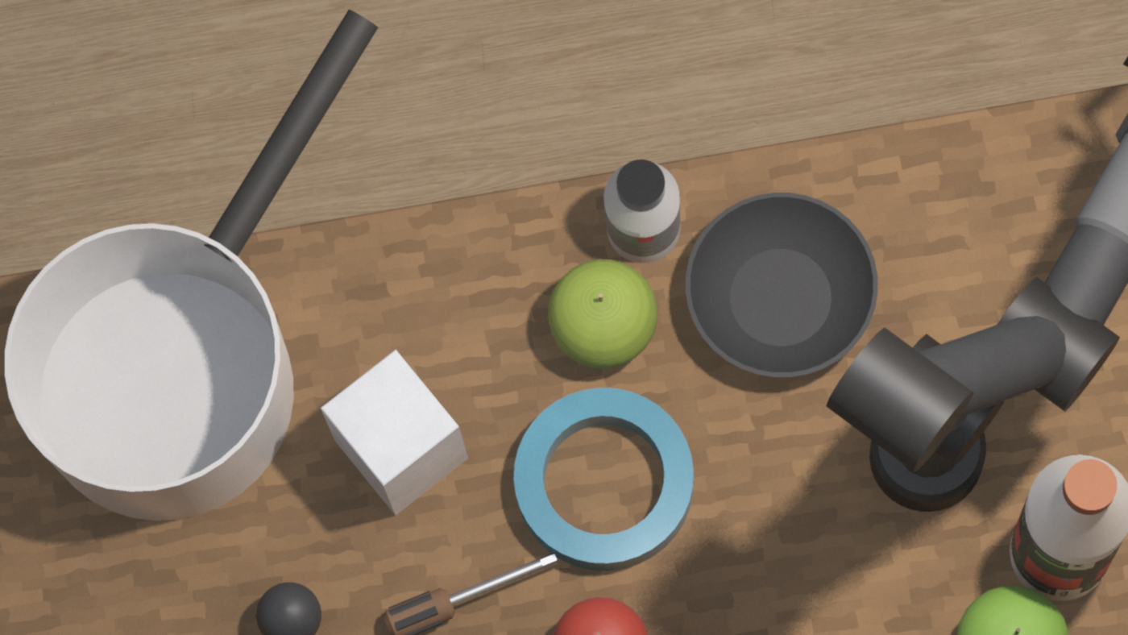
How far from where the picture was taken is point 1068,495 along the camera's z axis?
2014 mm

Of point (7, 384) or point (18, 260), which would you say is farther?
point (18, 260)

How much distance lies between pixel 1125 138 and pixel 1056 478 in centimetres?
20.3

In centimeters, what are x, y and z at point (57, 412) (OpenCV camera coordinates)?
(-32.3, 6.0, 224.4)

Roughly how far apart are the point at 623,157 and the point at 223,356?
0.82 metres

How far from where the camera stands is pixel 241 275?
219.7cm

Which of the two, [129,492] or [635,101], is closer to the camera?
[129,492]

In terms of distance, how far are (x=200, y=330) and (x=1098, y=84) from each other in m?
1.04

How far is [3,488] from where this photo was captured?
223.6 cm

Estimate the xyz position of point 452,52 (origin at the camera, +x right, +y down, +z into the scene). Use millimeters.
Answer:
(-96, -229, 3040)

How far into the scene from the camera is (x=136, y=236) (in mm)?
2192

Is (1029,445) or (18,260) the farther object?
(18,260)

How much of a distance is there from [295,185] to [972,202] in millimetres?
901

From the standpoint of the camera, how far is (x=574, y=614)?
7.058ft

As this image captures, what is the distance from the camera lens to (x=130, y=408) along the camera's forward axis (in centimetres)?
224.2

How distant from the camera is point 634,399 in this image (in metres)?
2.21

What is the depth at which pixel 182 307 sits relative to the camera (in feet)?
7.41

